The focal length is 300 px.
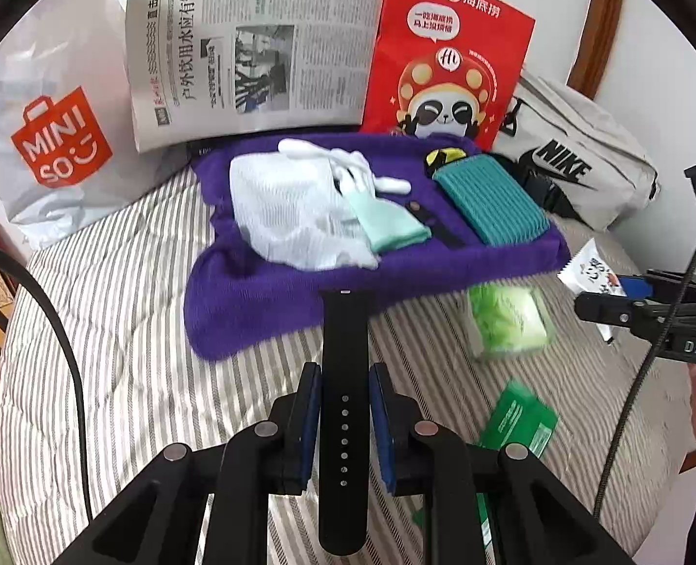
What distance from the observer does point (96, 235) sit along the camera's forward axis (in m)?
0.228

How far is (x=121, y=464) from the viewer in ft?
0.388

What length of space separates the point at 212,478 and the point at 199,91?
31.5cm

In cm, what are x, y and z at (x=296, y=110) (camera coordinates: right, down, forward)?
(-5.7, -19.5, 29.4)

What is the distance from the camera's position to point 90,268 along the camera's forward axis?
0.203 meters

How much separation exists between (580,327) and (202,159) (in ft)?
1.403

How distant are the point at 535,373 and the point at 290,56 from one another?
381 mm

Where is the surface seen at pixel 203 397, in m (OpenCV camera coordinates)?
(-0.089, 0.070, 0.160)

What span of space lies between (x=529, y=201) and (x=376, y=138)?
19.3 centimetres

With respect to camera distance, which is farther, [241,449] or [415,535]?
[415,535]

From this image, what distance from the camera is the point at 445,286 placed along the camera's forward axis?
0.754ft

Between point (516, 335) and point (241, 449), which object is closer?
point (241, 449)

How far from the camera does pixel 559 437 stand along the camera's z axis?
0.164m

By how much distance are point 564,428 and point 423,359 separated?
0.450 ft

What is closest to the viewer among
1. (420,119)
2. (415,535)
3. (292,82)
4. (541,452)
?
(415,535)

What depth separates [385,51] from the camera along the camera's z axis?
0.270 meters

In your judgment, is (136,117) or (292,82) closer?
(136,117)

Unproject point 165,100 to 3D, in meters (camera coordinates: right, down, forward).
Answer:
(-0.165, -0.170, 0.198)

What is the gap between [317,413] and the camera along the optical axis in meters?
0.102

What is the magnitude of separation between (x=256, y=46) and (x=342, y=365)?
31.0cm

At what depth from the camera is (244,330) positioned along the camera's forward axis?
0.587 feet

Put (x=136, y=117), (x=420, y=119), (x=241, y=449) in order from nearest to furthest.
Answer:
(x=241, y=449), (x=136, y=117), (x=420, y=119)

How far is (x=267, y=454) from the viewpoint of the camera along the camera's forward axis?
70 millimetres
